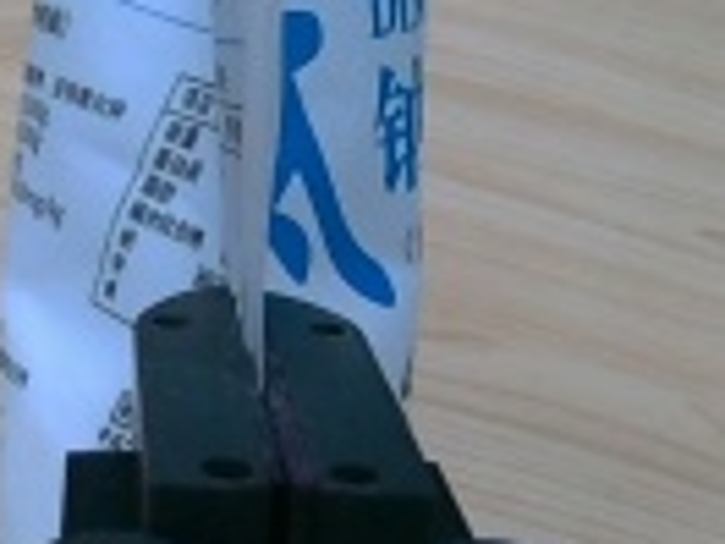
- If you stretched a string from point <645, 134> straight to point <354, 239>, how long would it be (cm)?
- approximately 24 cm
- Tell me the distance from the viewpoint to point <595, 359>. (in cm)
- approximately 28 cm
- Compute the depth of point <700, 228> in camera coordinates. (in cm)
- approximately 32 cm
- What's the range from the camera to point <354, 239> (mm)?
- approximately 128 mm
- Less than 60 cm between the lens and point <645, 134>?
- yep
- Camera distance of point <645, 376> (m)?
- approximately 0.28 m
